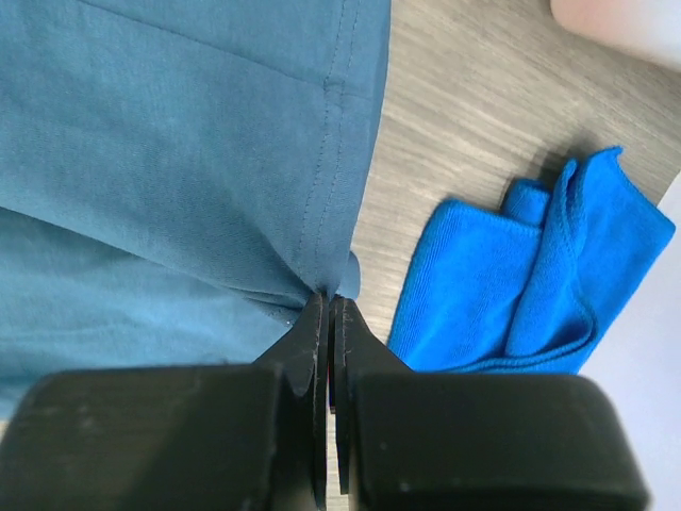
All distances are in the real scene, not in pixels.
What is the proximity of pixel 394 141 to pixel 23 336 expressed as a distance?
0.602ft

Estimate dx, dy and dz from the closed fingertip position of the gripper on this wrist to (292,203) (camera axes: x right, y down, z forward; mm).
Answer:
(-19, -40, 29)

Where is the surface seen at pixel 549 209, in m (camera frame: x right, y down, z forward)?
(0.110, -0.024, 0.220)

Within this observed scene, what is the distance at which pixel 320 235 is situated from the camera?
0.181 metres

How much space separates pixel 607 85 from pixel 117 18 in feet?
0.779

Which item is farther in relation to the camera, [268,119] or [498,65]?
[498,65]

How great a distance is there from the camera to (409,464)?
0.030 metres

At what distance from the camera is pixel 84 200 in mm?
154

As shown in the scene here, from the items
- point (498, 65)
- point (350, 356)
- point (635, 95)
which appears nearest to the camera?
point (350, 356)

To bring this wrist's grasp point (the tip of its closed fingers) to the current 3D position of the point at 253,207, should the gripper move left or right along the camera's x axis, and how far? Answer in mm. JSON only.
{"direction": "left", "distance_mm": 34}

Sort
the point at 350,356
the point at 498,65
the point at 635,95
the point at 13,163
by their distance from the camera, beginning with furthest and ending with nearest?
the point at 635,95
the point at 498,65
the point at 13,163
the point at 350,356

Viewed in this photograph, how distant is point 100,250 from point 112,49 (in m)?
0.077

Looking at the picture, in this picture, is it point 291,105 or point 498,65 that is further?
point 498,65

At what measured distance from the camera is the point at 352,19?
168 millimetres

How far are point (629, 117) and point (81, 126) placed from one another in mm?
278

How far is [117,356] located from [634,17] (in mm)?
245

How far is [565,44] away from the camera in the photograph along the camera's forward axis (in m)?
0.207

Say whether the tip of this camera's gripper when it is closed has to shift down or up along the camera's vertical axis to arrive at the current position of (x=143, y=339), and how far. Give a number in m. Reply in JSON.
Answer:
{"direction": "down", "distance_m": 0.020}

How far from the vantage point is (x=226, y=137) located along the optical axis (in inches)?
6.62

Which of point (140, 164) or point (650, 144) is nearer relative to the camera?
point (140, 164)

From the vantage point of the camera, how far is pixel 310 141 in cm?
17.8

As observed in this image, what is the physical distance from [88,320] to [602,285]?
290 mm

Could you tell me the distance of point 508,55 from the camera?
7.87 inches

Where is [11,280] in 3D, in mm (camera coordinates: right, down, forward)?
(-129, 10, 160)

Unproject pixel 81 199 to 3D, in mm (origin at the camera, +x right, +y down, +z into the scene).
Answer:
(-97, -21, 153)

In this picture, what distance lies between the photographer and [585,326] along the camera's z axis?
0.838 ft

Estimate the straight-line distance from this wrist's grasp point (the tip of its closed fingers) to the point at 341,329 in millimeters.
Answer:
43
